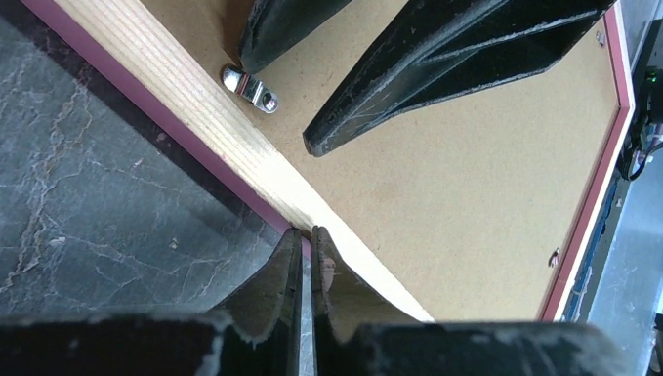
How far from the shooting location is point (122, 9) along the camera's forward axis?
0.328ft

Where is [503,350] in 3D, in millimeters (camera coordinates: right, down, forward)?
(13, 13, 33)

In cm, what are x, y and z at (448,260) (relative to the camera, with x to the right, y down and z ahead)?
(6.6, 4.1, 24.3)

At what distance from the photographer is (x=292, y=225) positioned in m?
0.15

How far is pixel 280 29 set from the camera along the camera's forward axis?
122 mm

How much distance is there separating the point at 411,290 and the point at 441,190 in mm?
55

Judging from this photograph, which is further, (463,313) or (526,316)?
(526,316)

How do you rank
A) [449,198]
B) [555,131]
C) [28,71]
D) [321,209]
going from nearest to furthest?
[28,71] → [321,209] → [449,198] → [555,131]

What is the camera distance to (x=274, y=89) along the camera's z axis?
0.15 m

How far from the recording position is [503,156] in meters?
0.27

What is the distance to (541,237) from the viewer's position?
33.2cm

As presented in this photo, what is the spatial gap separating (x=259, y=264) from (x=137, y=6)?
9.7 centimetres

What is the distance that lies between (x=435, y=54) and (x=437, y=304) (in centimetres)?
17.1

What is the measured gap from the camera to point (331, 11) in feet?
0.43

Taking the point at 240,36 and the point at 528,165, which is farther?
the point at 528,165

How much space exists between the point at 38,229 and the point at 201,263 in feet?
0.17

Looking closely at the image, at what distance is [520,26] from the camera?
0.11 m

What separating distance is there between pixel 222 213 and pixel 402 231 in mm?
98

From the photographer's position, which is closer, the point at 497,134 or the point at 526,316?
the point at 497,134

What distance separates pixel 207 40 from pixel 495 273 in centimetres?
23.9

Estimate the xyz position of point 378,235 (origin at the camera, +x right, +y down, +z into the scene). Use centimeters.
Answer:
(2.1, 2.2, 19.7)

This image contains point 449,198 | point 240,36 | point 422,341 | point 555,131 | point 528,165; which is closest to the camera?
point 422,341

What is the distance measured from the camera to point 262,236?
0.523 feet
